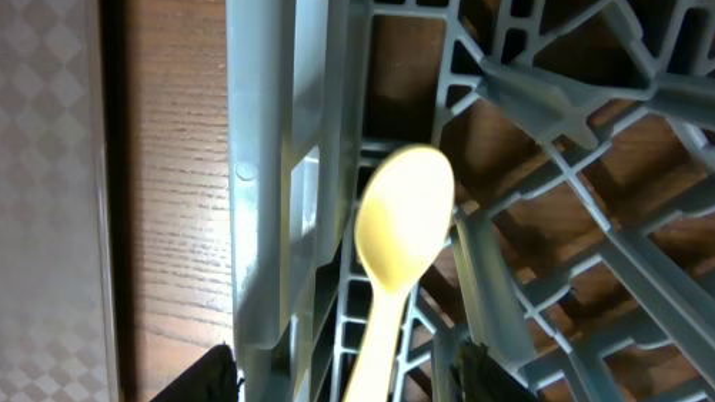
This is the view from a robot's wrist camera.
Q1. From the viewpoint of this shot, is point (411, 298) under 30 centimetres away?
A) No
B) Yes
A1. B

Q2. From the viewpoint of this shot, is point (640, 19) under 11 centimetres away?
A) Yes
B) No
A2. B

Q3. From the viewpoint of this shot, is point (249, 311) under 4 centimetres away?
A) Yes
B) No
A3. B

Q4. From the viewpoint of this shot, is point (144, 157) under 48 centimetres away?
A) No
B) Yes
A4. B

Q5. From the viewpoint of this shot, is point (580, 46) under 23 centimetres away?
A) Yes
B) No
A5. A

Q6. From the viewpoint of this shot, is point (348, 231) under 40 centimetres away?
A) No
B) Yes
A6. B

